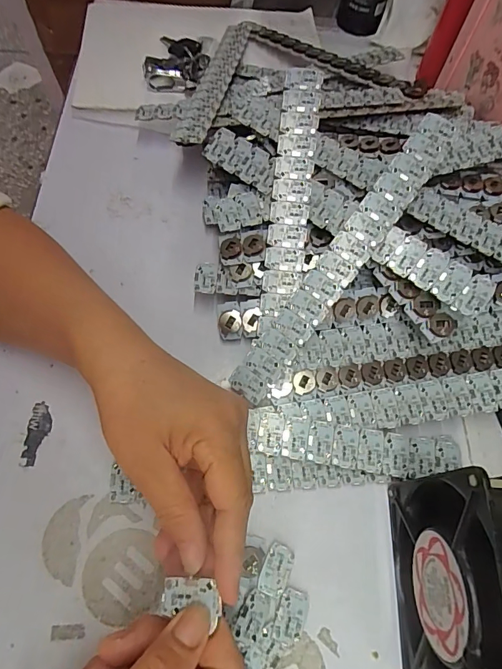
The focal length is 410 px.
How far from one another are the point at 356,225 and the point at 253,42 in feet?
1.097

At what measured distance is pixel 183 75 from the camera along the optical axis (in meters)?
0.440

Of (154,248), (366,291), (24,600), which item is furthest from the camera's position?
(154,248)

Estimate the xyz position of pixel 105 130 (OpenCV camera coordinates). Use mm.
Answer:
(-156, -219, 442)

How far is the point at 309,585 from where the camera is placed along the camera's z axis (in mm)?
275

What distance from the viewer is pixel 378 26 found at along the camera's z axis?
525 mm

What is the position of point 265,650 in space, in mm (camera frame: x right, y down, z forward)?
(9, 193, 253)

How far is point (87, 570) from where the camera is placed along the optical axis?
0.268m

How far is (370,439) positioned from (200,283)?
0.177 meters

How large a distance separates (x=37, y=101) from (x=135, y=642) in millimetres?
1845

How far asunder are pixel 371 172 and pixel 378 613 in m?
0.320

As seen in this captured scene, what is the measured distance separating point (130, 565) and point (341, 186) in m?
0.319

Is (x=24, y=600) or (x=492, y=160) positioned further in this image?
(x=492, y=160)

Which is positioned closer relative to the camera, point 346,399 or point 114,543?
point 114,543

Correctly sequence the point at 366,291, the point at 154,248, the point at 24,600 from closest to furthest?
the point at 24,600
the point at 366,291
the point at 154,248

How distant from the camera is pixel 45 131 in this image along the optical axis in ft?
4.926

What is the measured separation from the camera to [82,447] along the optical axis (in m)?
0.301

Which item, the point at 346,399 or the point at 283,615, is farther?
the point at 346,399

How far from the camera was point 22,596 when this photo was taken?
26.0 cm

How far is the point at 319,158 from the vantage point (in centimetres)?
33.4

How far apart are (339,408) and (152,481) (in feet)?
0.512

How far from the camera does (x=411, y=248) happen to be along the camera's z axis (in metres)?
0.305

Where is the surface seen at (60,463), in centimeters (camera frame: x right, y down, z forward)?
(-13.6, 9.3, 29.5)
